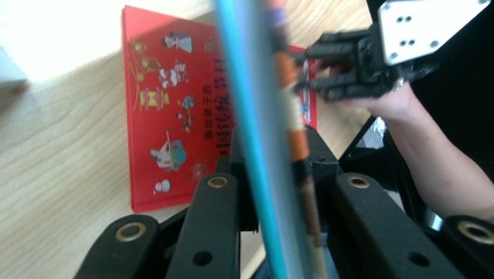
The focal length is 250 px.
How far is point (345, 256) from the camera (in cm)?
6.9
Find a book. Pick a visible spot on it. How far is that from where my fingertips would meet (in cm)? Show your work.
Where the fingertips would meet: at (270, 154), depth ≈ 11.2 cm
Book: at (181, 115), depth ≈ 23.4 cm
Ahead = object depth - fingertip depth = 23.4 - 11.2 = 12.2 cm
Right of the fingertips ≈ -7.1 cm
Down from the fingertips ≈ -2.8 cm
Distance = √(ahead² + right² + down²) = √(12.2² + (-7.1)² + (-2.8)²) = 14.4 cm
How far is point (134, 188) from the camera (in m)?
0.209
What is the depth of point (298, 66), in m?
0.294
